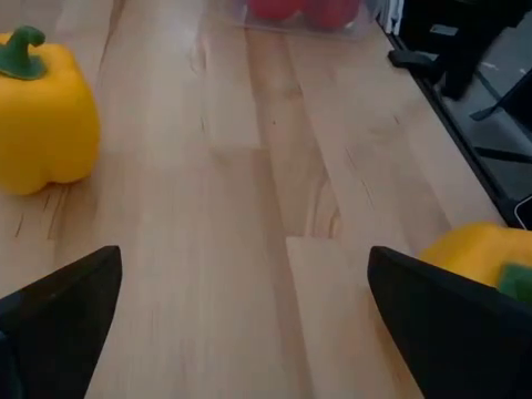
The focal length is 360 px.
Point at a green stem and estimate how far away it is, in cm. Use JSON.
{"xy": [9, 60], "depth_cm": 16.8}
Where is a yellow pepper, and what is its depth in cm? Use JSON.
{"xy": [11, 94], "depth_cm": 15.9}
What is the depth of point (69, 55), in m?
0.189
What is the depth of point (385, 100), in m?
0.364
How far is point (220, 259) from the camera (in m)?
0.215
